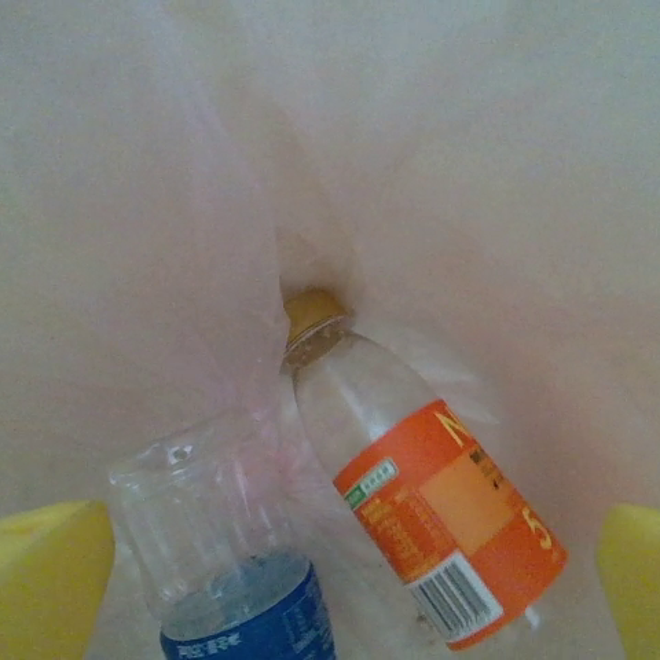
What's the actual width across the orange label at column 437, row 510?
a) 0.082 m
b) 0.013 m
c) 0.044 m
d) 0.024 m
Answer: a
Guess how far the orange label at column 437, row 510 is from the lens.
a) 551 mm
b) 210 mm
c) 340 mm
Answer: b
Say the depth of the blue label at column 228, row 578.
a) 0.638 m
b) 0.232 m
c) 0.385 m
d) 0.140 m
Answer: b
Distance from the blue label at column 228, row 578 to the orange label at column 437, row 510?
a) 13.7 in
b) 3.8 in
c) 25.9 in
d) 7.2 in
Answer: b
